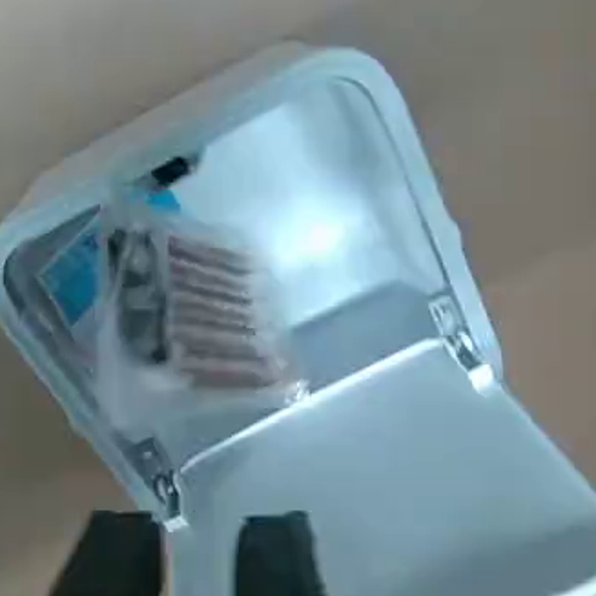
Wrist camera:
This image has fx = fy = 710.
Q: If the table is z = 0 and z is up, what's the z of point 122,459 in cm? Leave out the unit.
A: 11.7
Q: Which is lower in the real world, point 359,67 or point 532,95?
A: point 532,95
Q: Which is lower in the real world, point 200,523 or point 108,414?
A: point 108,414
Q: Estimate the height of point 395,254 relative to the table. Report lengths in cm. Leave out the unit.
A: 1.9
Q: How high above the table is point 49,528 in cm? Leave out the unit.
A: 0.0
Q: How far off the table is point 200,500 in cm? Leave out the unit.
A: 12.1
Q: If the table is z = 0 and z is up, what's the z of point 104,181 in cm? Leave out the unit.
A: 12.0
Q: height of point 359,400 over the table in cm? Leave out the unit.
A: 10.9
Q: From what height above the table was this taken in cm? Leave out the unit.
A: 33.6
